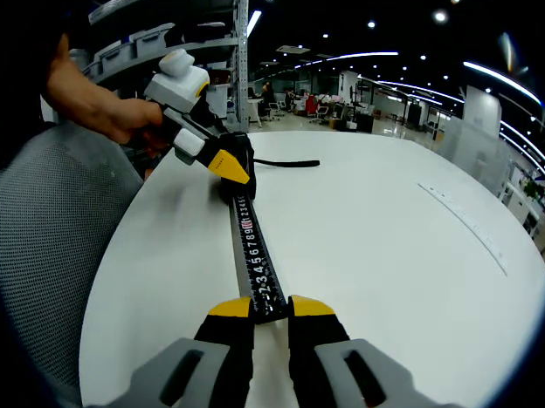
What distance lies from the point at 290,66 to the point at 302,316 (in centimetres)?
698.0

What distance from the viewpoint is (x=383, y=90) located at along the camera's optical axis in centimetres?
456.5

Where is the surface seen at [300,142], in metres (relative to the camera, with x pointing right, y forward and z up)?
(0.078, 0.502, 0.176)

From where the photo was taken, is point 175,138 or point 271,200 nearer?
point 175,138

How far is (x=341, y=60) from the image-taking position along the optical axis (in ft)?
14.839

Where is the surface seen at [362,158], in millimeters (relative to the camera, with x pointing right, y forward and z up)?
(228, 419, 118)

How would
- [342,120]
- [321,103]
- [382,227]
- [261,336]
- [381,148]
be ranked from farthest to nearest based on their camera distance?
[321,103] → [342,120] → [381,148] → [382,227] → [261,336]

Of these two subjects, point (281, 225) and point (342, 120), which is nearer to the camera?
point (281, 225)

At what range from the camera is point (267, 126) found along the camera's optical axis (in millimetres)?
4027

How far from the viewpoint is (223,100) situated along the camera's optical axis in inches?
44.05

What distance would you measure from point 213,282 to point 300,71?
6.925m

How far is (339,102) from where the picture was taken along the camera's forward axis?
4432 mm

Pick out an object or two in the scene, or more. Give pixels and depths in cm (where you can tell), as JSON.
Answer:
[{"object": "black tape measure case", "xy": [240, 156], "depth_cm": 22.5}, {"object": "white power strip", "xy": [467, 223]}]

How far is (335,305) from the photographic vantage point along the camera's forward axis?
0.427 ft

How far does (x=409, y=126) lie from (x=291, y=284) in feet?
22.942

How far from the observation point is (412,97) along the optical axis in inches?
163.46

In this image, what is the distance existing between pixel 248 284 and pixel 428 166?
64.8cm

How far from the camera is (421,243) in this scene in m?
0.179
